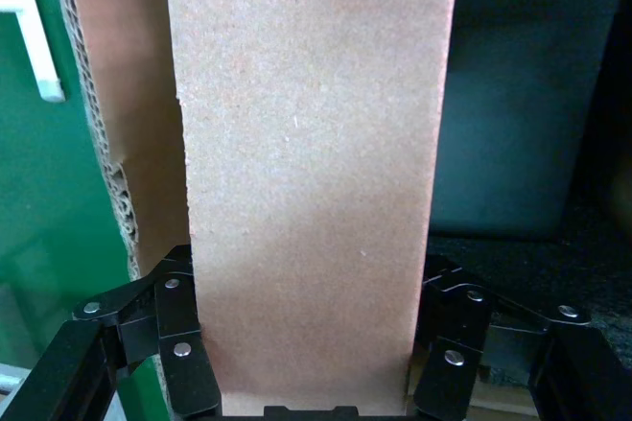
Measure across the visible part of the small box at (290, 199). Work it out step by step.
Actual size ~ 5.8 cm
Edges: (188, 199), (431, 199)
Apparent size = 431 - 188 = 243 px
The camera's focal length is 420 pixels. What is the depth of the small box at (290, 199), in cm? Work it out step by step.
Depth = focal length * actual size / apparent size = 420 * 5.8 / 243 = 10.0 cm
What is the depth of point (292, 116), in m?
0.095
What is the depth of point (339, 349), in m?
0.114
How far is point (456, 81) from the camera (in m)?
0.303
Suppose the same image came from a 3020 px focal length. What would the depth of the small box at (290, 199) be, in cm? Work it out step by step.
Depth = focal length * actual size / apparent size = 3020 * 5.8 / 243 = 72.1 cm
